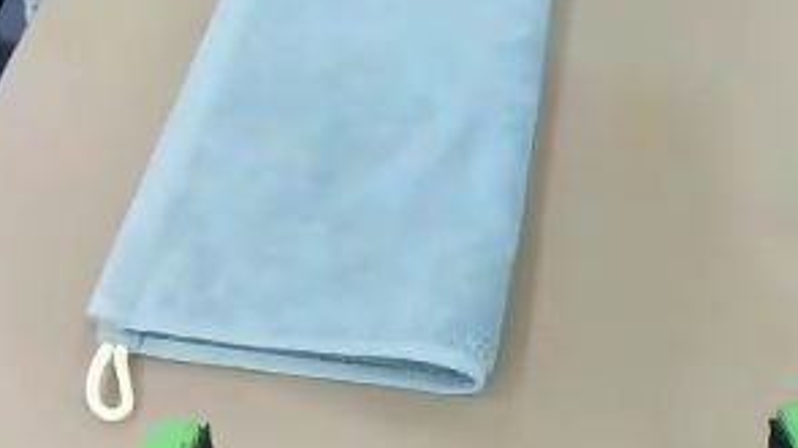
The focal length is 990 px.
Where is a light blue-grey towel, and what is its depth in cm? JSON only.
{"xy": [321, 224], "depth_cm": 42.9}
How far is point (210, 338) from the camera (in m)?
0.395
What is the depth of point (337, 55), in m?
0.487
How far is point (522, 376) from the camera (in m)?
0.392
